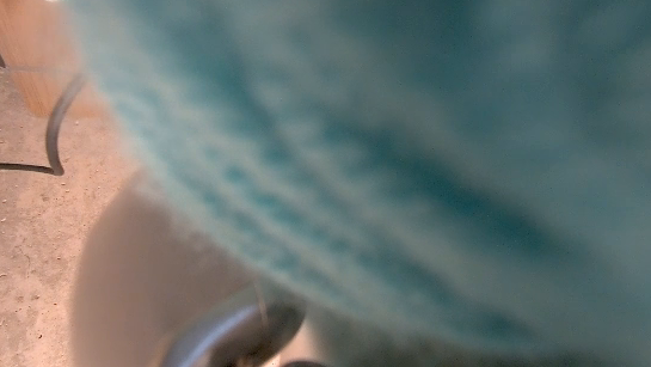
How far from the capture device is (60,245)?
723 millimetres

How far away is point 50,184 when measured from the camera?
2.446 ft

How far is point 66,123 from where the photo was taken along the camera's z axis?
30.87 inches

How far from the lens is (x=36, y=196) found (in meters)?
0.730

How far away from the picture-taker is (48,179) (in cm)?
74.6

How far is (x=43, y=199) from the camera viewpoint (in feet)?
2.408
